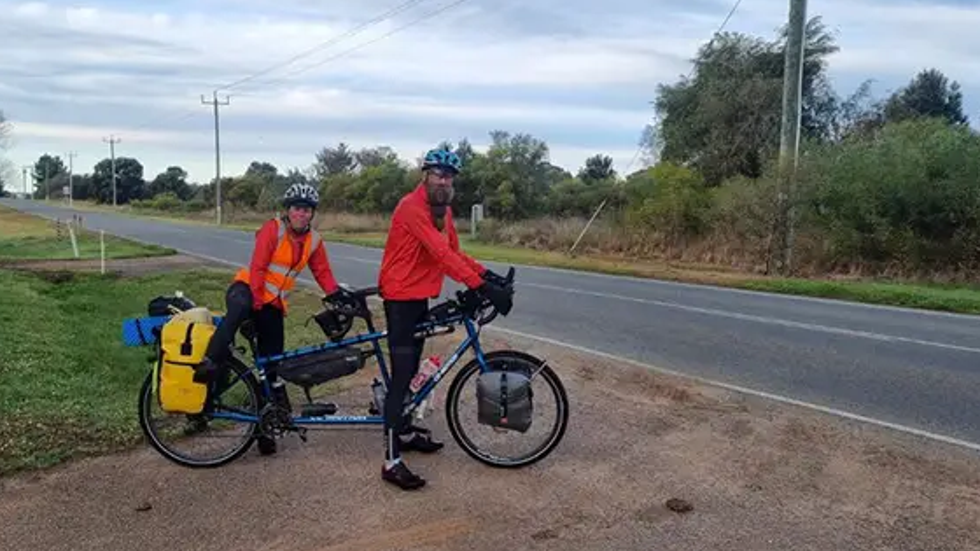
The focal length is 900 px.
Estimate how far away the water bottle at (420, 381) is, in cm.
541.0
